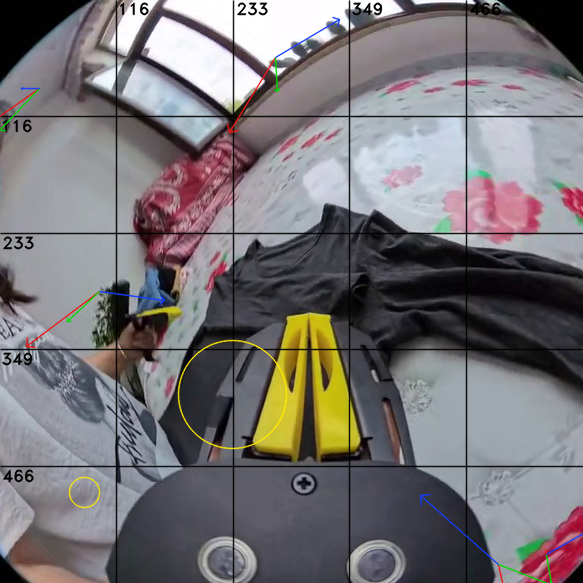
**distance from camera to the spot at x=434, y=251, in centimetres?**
~20.9 cm

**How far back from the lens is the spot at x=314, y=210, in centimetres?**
~45.6 cm

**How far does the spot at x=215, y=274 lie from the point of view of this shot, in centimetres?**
~68.0 cm

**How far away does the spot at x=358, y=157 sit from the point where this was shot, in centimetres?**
~47.5 cm

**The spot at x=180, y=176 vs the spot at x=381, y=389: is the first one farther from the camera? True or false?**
true

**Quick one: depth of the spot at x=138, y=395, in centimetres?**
~109.7 cm

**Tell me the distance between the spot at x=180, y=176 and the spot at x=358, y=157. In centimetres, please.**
~125.5 cm

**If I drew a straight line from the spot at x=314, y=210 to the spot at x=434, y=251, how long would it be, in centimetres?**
~30.3 cm

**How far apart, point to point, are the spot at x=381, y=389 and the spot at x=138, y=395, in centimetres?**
~163.1 cm

